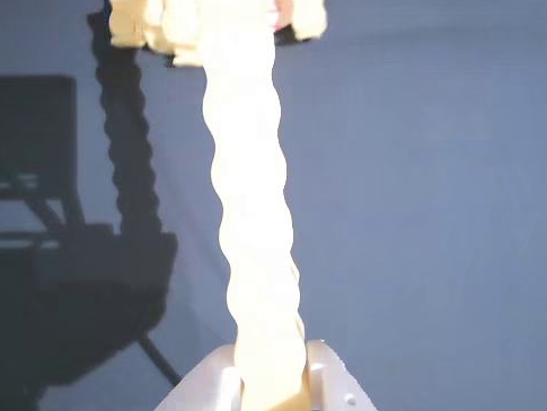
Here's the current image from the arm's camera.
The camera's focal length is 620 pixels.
From this vantage point, how far off is the surface at 467,291, in centimeters? Just the number. Answer: 21.8
i need the depth for the surface at 109,224
In centimeters, please. Just the number. Answer: 21.9
Give the depth of the surface at 471,259 relative to the camera. In centimeters, please. Just the number. Answer: 21.7
Could you tell me how far apart the surface at 471,259 and the surface at 517,154 really are, in centimeters? Just the number. Answer: 4.2
Report the depth value at the surface at 173,225. In centimeters, please. Just the number. Answer: 21.9
